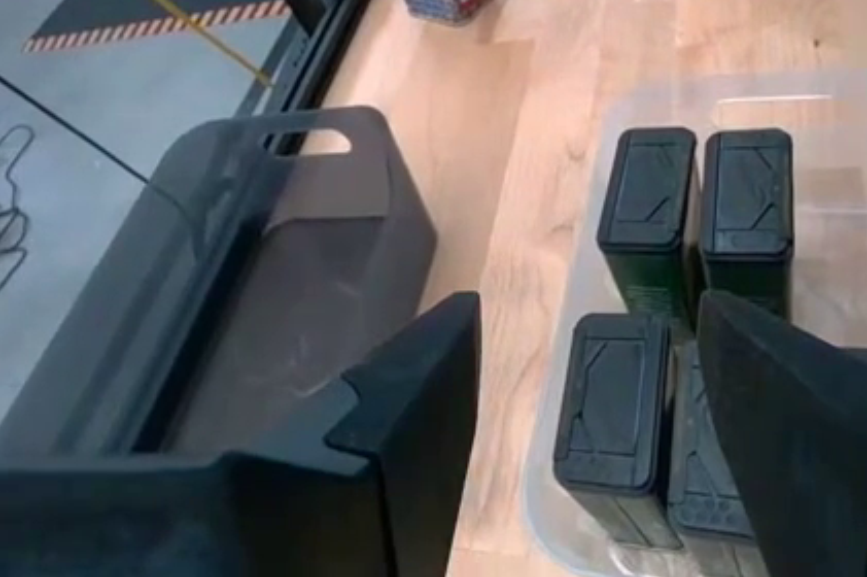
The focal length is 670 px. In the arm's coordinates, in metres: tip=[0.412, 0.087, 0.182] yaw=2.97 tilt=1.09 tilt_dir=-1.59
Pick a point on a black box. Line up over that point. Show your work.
Black box: pixel (612, 435)
Where the gripper would land: (665, 517)
Offset right in the picture ≈ -0.012 m
Offset up in the picture ≈ 0.024 m
Picture right, in the arm's axes = (cos(yaw), sin(yaw)) = (cos(2.97), sin(2.97)) = (-0.985, 0.171)
Picture up, in the arm's axes = (-sin(yaw), cos(yaw)) = (-0.171, -0.985)
Move = offset right × picture right + offset up × picture up = -0.012 × (-0.985, 0.171) + 0.024 × (-0.171, -0.985) = (0.008, -0.026) m
Target = tip + move = (0.412, 0.087) + (0.008, -0.026) = (0.420, 0.061) m
Length of the move = √(0.008² + (-0.026)²) = 0.027 m
Lined up to begin with (within 0.02 m)? 0.027 ≥ 0.02, so no
